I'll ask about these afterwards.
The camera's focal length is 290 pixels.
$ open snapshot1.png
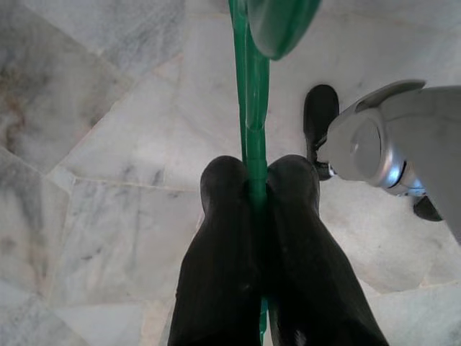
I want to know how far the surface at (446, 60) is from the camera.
53.3 centimetres
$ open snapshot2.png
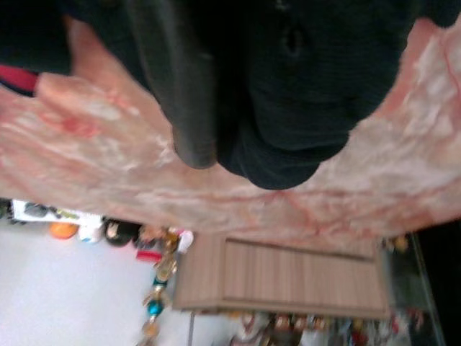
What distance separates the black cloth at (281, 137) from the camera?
6.7 centimetres
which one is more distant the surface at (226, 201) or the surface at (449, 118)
the surface at (226, 201)
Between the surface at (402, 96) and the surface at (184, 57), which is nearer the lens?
the surface at (184, 57)
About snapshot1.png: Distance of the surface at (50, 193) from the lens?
70.3 centimetres
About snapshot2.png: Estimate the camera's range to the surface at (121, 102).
27.8 centimetres
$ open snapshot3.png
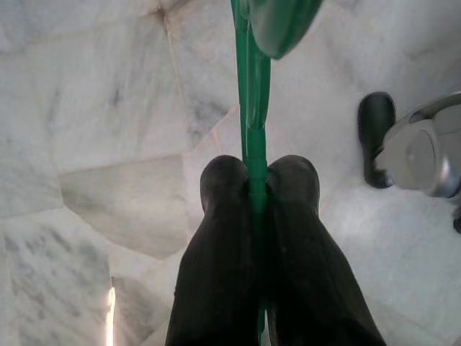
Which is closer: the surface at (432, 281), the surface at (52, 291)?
the surface at (432, 281)
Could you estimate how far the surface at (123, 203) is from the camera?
71.0 centimetres
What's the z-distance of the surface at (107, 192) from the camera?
71.2 centimetres
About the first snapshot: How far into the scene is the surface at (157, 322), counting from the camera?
75.0 centimetres
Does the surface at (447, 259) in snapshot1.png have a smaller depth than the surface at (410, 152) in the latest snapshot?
no
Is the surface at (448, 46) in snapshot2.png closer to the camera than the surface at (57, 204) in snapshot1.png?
yes
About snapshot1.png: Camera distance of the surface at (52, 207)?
71.2 centimetres
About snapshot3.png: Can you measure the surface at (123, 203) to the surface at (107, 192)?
4.8 centimetres
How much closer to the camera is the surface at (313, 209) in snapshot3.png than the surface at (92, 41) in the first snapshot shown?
53.0 centimetres
